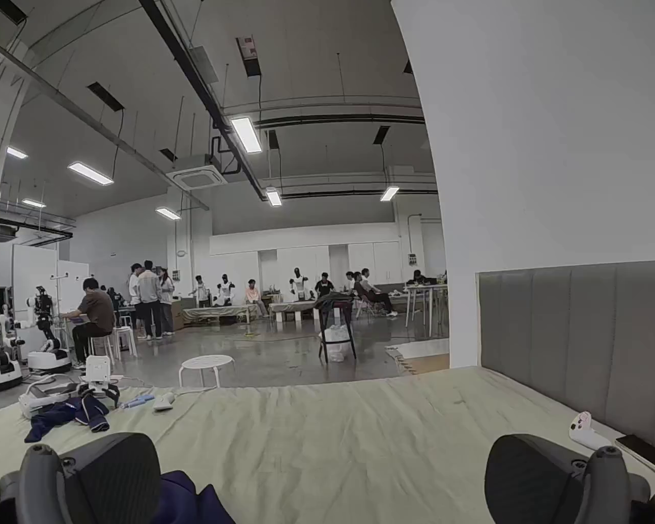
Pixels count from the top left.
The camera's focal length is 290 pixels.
Say whether the spot at 159,83 is located less than 900 centimetres from the camera that shot this. True or false? True.
Straight-line distance, the spot at 316,506 to the spot at 212,102? ~468 centimetres.
Guess how far the spot at 316,506 is from the lens. ~35 centimetres.
Straight-line distance, the spot at 206,293 to the spot at 163,397? ~685 centimetres.
The spot at 118,229 farther than the spot at 163,397 by? ~655 centimetres.
The spot at 206,293 or the spot at 363,387: which one is farther away from the camera? The spot at 206,293.
